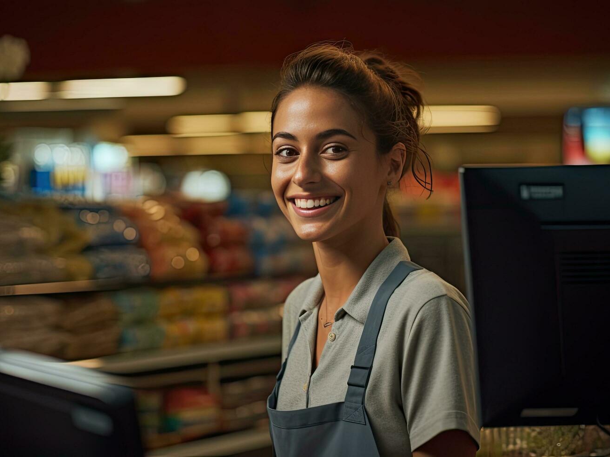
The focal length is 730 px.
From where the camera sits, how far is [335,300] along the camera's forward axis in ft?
4.99

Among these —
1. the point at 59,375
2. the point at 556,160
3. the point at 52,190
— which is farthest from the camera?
the point at 556,160

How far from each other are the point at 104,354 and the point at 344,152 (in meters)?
2.07

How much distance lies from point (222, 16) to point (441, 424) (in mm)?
5537

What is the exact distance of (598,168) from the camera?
120cm

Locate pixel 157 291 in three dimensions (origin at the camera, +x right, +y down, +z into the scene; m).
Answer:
(-0.69, 0.30, 3.45)

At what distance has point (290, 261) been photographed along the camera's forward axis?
4.00 metres

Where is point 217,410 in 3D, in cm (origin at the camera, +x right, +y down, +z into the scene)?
(-42, 88, 355)

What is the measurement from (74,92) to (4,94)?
3807 millimetres

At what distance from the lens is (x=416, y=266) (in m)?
1.43

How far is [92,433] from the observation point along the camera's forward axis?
24.4 inches

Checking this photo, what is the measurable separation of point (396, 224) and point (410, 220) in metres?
3.93

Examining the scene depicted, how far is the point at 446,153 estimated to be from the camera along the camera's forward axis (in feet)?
25.6

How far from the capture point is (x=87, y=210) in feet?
10.5

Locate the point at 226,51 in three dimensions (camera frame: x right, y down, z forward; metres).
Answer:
(-0.66, -1.50, 6.21)

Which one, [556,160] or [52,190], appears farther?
[556,160]

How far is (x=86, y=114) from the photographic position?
7.84 metres

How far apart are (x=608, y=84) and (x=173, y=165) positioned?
17.9 feet

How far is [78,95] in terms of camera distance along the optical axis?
6694 millimetres

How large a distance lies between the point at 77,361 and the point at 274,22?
3893 millimetres

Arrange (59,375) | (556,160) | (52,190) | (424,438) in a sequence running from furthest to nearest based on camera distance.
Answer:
(556,160) > (52,190) > (424,438) > (59,375)

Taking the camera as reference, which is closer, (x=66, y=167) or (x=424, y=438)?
(x=424, y=438)

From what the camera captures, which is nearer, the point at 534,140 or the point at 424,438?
the point at 424,438
